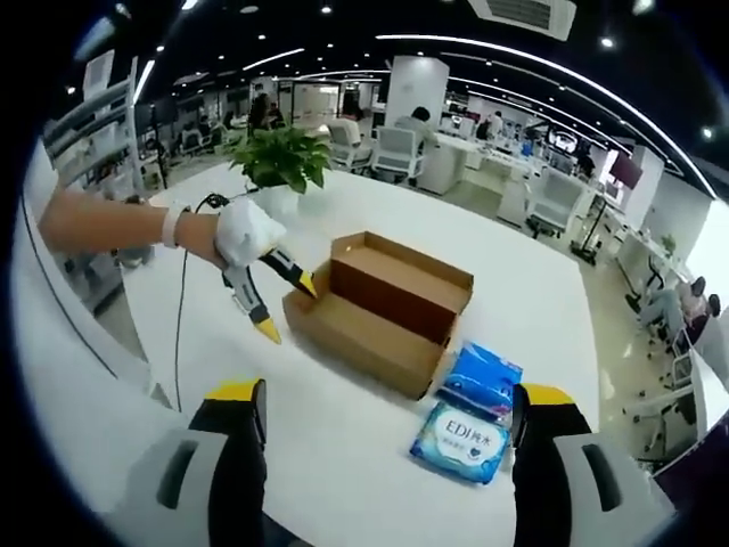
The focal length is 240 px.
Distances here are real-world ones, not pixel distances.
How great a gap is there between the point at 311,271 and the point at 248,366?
29.3 centimetres

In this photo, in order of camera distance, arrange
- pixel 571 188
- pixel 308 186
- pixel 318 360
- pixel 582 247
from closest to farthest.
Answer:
pixel 318 360, pixel 308 186, pixel 571 188, pixel 582 247

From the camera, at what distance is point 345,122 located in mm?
2202

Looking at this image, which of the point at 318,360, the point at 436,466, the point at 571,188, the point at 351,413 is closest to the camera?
the point at 436,466

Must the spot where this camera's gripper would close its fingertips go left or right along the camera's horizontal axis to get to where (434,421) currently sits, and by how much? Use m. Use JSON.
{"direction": "right", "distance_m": 0.070}

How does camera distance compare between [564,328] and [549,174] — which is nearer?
[564,328]

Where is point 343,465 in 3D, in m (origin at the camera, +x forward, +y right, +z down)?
(0.284, -0.057, 0.289)

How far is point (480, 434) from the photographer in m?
0.28

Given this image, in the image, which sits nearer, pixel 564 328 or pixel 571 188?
pixel 564 328

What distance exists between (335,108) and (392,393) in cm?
608.0

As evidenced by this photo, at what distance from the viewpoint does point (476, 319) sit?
53.5cm

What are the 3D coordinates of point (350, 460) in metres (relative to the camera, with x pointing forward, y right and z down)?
(0.291, -0.047, 0.284)

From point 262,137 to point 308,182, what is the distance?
446mm

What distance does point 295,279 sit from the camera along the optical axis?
1.170 feet

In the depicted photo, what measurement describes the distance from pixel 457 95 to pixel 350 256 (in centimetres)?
558.5

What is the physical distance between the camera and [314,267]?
615 millimetres

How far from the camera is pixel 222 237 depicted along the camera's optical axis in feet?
0.75

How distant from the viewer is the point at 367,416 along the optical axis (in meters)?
0.35

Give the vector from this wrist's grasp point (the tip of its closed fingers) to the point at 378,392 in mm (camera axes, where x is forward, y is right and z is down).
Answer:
(261, -14, 146)

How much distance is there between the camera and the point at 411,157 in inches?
92.53

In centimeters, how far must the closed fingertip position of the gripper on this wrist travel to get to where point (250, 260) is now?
21.9

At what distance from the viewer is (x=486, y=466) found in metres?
0.25

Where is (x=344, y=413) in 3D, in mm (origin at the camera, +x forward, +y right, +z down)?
(353, -60, 225)

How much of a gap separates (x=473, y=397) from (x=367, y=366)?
0.19m

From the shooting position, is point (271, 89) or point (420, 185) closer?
point (420, 185)

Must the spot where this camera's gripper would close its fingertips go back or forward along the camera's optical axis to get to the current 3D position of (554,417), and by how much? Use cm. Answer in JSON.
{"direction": "back", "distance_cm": 6.5}

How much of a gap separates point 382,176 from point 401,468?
9.471 ft
